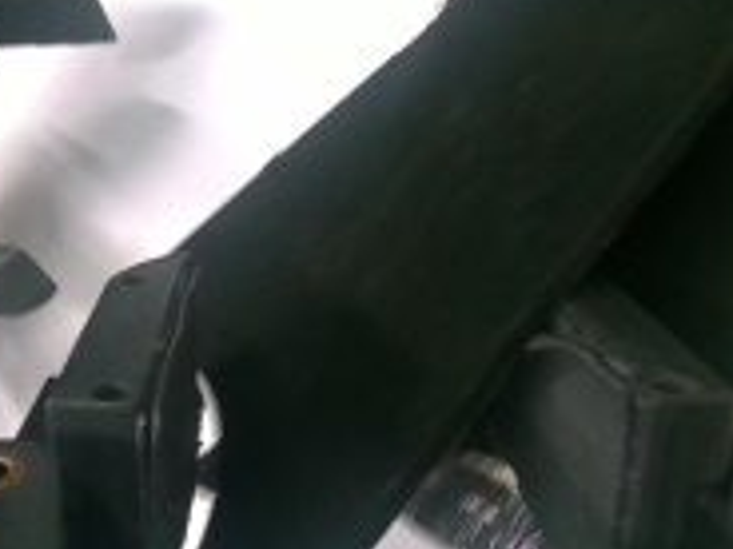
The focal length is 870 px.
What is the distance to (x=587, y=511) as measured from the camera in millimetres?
78

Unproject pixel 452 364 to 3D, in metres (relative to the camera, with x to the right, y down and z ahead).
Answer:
(0.008, 0.009, 0.087)

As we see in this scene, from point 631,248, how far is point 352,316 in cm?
3.4

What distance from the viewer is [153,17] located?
28.9 centimetres

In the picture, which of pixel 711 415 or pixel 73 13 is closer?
pixel 711 415

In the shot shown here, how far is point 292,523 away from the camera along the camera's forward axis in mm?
91

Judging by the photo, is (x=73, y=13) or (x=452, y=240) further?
(x=73, y=13)

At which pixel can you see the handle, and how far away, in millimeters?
(468, 188), 98 millimeters

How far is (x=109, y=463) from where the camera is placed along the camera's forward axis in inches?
2.56

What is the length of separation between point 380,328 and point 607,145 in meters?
0.03

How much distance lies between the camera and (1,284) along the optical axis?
199mm

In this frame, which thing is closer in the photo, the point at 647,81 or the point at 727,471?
the point at 727,471

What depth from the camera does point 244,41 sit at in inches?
9.27

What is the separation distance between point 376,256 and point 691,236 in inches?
1.45

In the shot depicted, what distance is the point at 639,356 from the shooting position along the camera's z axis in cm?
7.8

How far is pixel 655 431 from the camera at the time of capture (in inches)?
2.73

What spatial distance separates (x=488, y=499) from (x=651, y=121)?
0.06 m

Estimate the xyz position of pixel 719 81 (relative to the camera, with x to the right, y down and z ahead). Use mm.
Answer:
(34, -19, 88)
